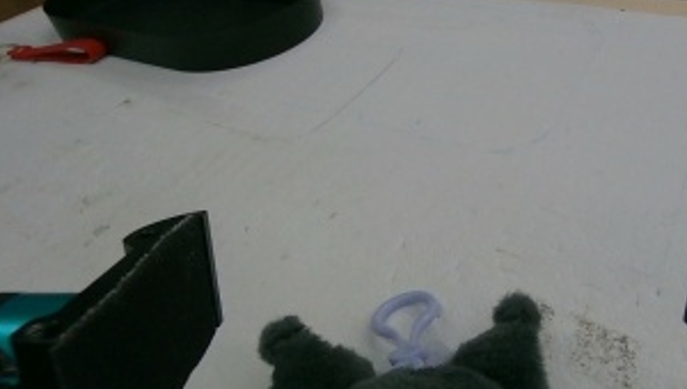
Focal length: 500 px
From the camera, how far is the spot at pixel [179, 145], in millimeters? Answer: Approx. 332 mm
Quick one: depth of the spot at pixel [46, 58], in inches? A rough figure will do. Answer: Approx. 19 in
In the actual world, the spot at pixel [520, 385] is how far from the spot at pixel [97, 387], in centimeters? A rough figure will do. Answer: Approx. 11 cm
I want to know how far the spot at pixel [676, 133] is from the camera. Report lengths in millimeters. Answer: Approx. 248 mm
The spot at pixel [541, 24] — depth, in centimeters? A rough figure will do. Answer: Approx. 37 cm
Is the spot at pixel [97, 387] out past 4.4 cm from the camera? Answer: Yes
